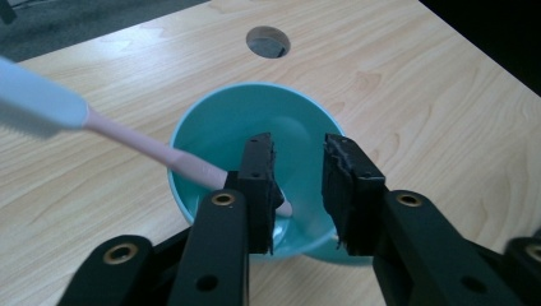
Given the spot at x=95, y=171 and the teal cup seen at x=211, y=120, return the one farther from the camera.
spot at x=95, y=171

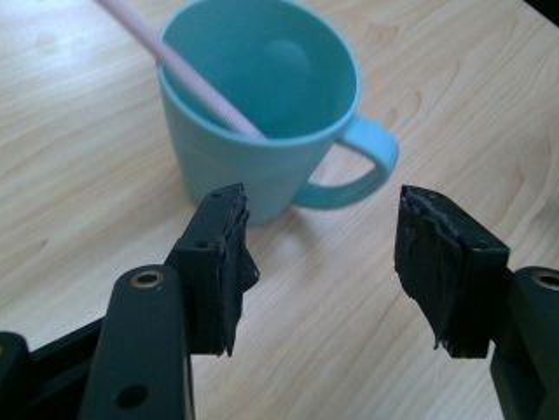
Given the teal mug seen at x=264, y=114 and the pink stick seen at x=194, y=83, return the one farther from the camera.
teal mug

